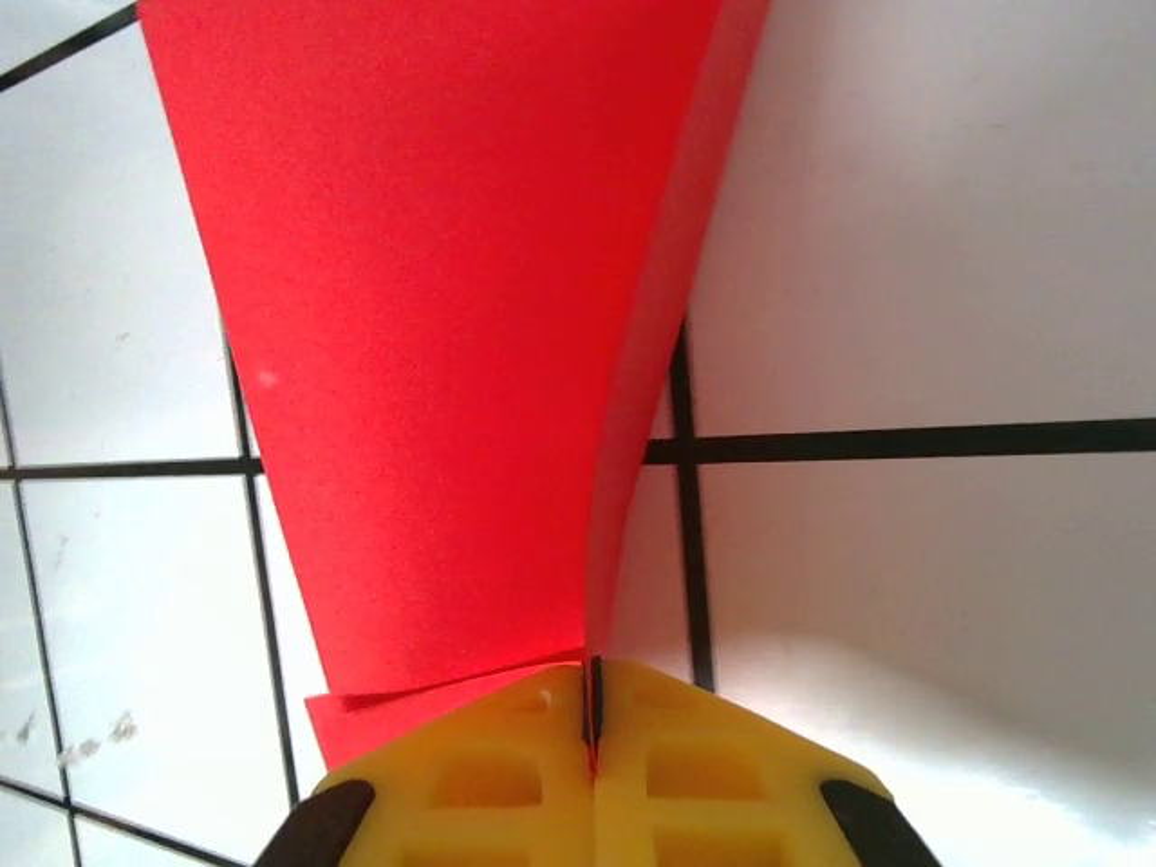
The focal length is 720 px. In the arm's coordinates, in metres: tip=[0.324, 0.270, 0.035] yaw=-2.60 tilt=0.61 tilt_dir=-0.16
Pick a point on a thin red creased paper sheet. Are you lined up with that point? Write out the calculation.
Thin red creased paper sheet: at (452, 194)
Spot straight below the gripper: (662, 643)
Error right in the picture ≈ -0.028 m
Error up in the picture ≈ 0.070 m
Picture right, in the arm's axes = (cos(yaw), sin(yaw)) = (cos(-2.60), sin(-2.60)) = (-0.857, -0.516)
Picture up, in the arm's axes = (-sin(yaw), cos(yaw)) = (0.516, -0.857)
Move = error right * picture right + error up * picture up = -0.028 * (-0.857, -0.516) + 0.070 * (0.516, -0.857) = (0.060, -0.046) m
New position = tip + move = (0.324, 0.270) + (0.060, -0.046) = (0.384, 0.224) m
Length of the move = sqrt(0.060^2 + (-0.046)^2) = 0.076 m
Lined up (within 0.02 m)? 0.076 >= 0.02, so no
